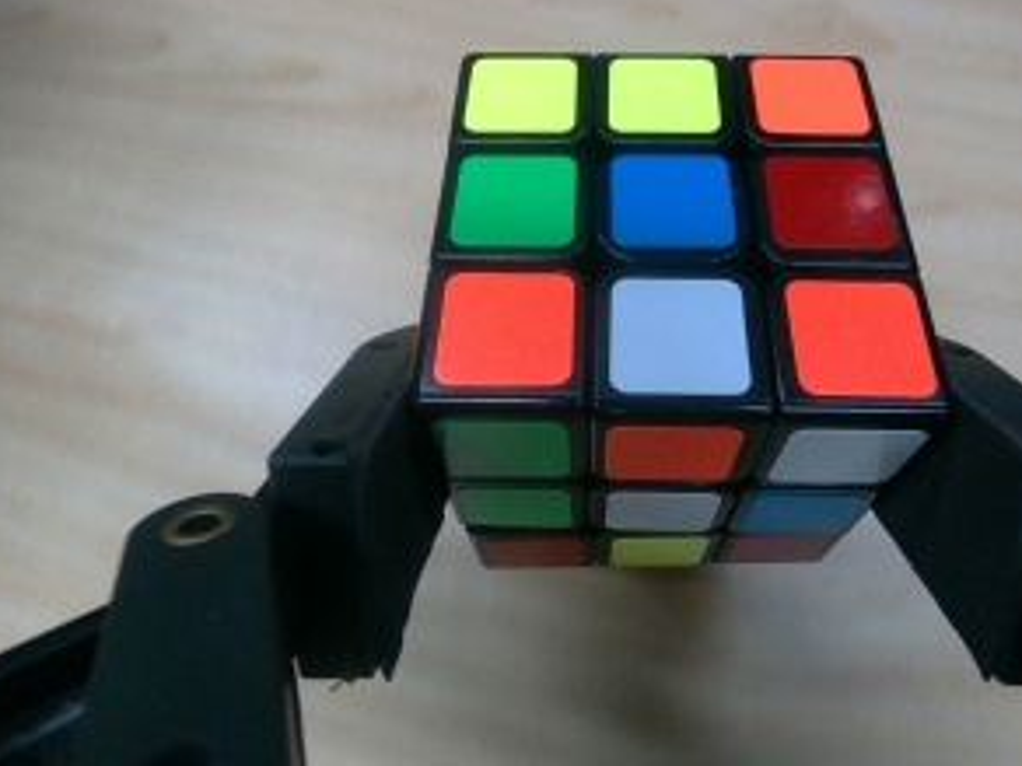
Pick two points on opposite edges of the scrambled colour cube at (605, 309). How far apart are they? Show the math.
True size ~ 4.8 cm
Endpoints: (425, 309), (925, 309)
Size in the image = 925 - 425 = 500 px
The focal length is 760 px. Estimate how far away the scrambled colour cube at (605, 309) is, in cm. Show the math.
Depth = focal length * true size / size in the image = 760 * 4.8 / 500 = 7.3 cm
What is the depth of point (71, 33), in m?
0.229
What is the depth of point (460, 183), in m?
0.080
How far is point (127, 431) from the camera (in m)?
0.163
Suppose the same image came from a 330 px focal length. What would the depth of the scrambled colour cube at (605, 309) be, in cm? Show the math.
Depth = focal length * true size / size in the image = 330 * 4.8 / 500 = 3.2 cm
